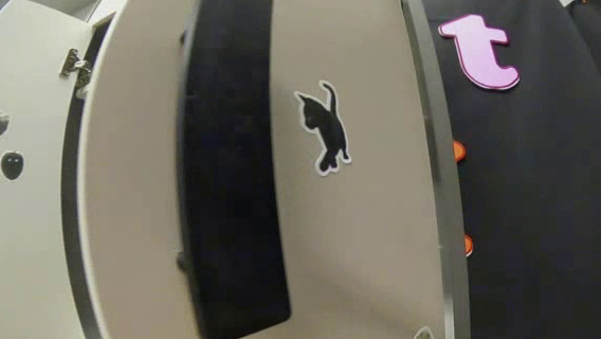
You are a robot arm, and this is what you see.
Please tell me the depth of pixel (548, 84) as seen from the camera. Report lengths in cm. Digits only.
71.6

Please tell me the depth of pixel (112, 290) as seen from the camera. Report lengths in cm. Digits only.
9.2

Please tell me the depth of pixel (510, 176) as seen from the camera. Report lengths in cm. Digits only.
67.5

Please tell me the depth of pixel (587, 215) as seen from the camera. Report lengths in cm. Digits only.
58.9

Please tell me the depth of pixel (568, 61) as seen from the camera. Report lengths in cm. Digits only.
71.9

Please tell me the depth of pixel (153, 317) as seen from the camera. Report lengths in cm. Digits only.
9.8

